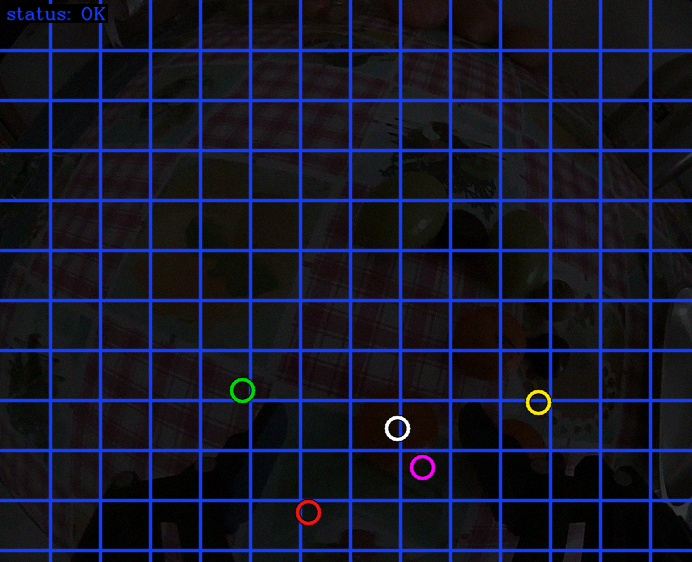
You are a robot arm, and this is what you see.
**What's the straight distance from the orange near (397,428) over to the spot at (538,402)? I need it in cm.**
10.2 cm

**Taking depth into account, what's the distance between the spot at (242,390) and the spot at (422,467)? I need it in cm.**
10.0 cm

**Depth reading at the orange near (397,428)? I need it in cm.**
11.1 cm

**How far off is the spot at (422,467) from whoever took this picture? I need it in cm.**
12.9 cm

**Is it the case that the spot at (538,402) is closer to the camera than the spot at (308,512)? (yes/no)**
No

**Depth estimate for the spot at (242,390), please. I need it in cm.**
13.7 cm

